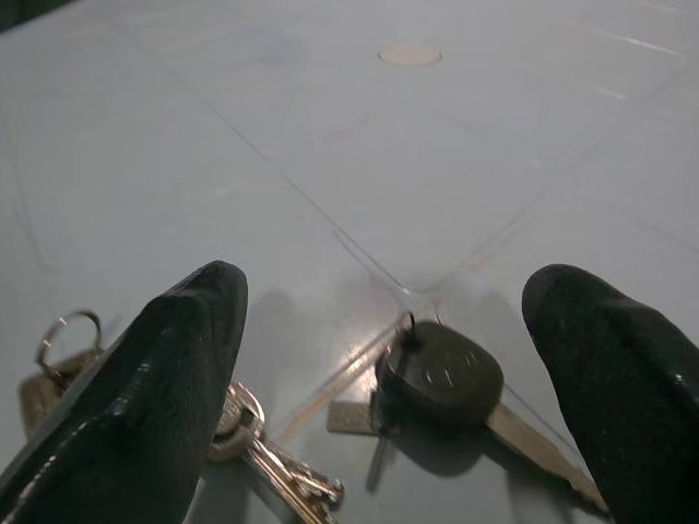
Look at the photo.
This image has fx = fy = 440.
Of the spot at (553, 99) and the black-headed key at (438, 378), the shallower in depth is the black-headed key at (438, 378).
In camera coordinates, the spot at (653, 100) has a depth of 24.9 cm.
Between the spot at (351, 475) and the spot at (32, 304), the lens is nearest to the spot at (351, 475).
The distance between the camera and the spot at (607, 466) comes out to 7.3 cm.
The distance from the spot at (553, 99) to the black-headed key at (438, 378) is 20.5 cm.
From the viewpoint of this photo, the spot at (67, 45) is 36.4 cm away.
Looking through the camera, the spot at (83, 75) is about 31.1 cm away.
